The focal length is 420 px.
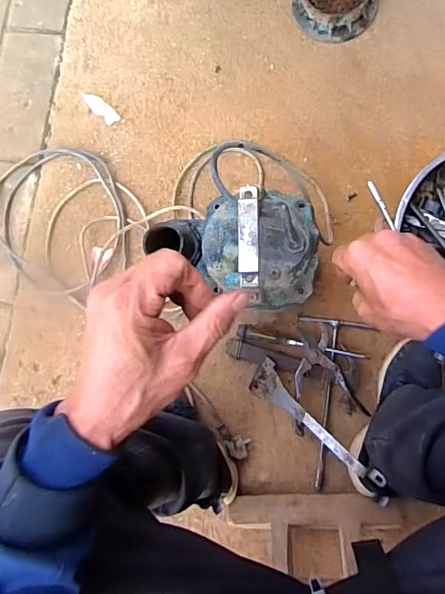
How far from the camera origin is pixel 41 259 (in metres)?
0.981

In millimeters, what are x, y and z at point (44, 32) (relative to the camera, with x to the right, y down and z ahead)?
(-433, -646, 971)

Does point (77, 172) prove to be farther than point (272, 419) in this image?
Yes

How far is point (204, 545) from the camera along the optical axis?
0.527m

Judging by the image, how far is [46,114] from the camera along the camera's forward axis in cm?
97.5

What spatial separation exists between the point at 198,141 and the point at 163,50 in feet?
0.766

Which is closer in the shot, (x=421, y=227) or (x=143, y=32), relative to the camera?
(x=421, y=227)

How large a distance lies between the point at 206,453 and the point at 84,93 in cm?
81.7

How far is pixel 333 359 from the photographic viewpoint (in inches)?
32.99

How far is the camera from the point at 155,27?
90.9 cm

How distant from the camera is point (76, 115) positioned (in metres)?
0.955

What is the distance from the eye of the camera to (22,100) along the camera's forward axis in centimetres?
98.7

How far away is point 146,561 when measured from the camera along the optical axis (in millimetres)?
496

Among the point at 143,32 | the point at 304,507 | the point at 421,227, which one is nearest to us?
the point at 421,227

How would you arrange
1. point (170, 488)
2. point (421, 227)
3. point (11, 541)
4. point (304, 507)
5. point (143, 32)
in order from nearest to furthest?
point (11, 541) < point (170, 488) < point (421, 227) < point (304, 507) < point (143, 32)

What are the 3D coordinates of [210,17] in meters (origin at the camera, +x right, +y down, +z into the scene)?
(-0.027, -0.636, 0.888)

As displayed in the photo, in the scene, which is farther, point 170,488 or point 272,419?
point 272,419

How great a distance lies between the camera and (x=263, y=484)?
866 mm

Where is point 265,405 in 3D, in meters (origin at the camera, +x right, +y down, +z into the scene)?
(0.087, 0.208, 0.870)

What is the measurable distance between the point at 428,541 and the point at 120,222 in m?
0.756

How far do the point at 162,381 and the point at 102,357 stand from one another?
41 millimetres

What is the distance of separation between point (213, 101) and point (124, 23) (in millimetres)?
296

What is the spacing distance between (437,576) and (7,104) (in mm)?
1176
